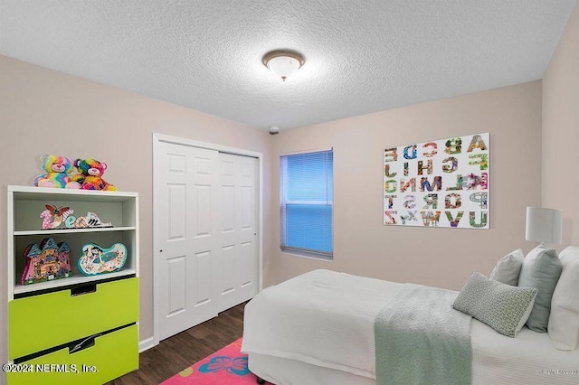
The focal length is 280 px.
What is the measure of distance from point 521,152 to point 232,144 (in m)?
3.10

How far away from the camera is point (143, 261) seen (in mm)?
2816

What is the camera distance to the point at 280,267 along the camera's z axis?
429cm

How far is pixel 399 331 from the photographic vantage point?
5.32ft

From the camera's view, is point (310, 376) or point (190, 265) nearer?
point (310, 376)

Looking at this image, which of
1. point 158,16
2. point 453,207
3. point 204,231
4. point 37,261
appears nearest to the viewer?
point 158,16

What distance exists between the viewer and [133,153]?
2744mm

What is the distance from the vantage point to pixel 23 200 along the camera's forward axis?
2.08 m

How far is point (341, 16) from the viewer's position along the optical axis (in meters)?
1.64

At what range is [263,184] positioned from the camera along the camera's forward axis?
422 cm

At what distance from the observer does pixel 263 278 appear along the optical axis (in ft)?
14.0

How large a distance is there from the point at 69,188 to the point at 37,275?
63 centimetres

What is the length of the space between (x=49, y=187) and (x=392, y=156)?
3.16 meters

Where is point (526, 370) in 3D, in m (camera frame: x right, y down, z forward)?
(1.11, 0.83, 1.32)

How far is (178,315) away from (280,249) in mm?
1674

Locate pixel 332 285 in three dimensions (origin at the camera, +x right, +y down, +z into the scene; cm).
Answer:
(36, 78, 238)

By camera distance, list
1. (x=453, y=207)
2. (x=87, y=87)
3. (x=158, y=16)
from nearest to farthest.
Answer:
(x=158, y=16), (x=87, y=87), (x=453, y=207)

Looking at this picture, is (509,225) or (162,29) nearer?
(162,29)

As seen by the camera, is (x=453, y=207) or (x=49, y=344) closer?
(x=49, y=344)

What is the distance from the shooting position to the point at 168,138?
3.01 metres

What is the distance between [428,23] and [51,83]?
2.78m

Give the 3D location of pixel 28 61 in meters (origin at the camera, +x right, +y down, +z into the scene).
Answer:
(-1.95, -0.98, 2.12)

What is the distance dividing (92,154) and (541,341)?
3318 mm
